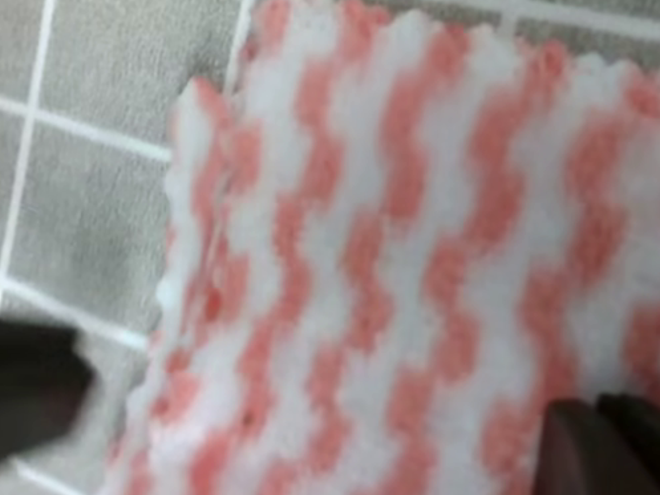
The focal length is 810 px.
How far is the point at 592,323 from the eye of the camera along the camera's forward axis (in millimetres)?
127

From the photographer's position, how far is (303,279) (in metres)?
0.145

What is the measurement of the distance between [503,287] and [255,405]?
0.051m

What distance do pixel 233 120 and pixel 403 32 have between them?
3.5 centimetres

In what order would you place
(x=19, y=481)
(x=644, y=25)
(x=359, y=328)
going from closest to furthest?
(x=644, y=25) < (x=359, y=328) < (x=19, y=481)

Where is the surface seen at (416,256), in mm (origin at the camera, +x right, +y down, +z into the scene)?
(15, 2, 139)

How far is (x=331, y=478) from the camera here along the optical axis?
0.143 meters

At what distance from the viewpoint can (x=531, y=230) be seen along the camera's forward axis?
0.127m

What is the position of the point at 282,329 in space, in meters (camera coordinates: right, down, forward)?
(-0.009, 0.015, 0.150)

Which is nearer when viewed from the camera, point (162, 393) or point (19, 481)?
point (162, 393)

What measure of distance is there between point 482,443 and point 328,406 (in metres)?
0.028

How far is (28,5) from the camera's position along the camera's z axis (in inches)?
6.81

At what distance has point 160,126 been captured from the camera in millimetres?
159

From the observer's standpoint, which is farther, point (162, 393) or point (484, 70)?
point (162, 393)

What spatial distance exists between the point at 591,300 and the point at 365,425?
0.143 feet

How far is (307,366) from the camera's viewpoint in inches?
5.79

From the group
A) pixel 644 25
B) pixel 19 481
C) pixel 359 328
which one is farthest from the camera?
pixel 19 481

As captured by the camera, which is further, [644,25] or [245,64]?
[245,64]

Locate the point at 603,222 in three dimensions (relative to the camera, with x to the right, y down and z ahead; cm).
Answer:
(4.0, -0.4, 12.2)

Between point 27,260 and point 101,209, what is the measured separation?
24 mm

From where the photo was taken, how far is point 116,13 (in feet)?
0.535

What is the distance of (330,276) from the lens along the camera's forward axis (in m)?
0.144
